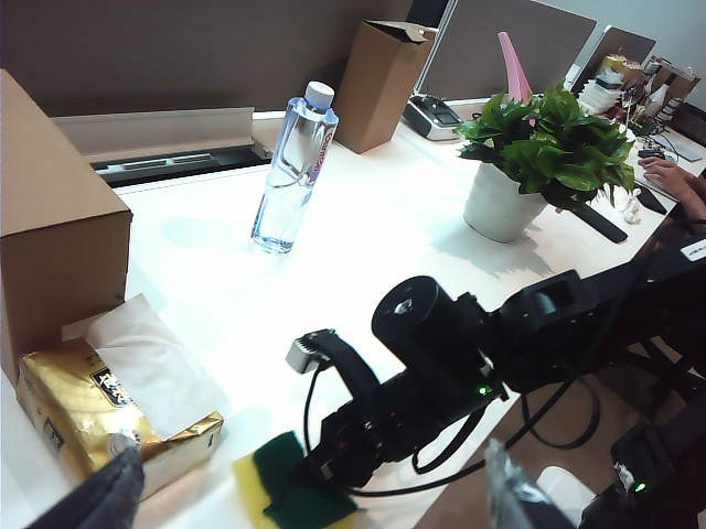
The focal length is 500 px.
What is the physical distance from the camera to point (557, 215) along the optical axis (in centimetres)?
119.2

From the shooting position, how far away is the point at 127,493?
0.089m

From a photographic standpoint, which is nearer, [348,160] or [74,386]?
[74,386]

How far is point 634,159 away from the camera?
1893mm

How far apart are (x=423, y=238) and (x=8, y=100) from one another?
2.005 feet

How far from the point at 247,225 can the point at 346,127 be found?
0.415 m

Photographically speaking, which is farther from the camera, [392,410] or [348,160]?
[348,160]

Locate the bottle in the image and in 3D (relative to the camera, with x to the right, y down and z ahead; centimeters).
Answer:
(293,168), at (-8.4, -12.0, 61.5)

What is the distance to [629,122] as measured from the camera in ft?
7.707

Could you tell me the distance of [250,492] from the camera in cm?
43.1

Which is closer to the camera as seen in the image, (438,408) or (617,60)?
(438,408)

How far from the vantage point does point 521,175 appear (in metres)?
0.832

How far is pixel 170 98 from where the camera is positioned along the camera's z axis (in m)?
0.802

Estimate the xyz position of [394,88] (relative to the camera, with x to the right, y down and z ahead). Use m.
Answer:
(0.064, -0.354, 1.002)

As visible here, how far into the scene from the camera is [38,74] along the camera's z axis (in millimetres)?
638

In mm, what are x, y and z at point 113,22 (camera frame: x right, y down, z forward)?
(-328, -321, 662)

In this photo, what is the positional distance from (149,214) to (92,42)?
23.7cm

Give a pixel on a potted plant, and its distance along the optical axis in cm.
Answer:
[531, 155], 80.4 cm

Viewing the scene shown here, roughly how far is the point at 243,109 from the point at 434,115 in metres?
0.566
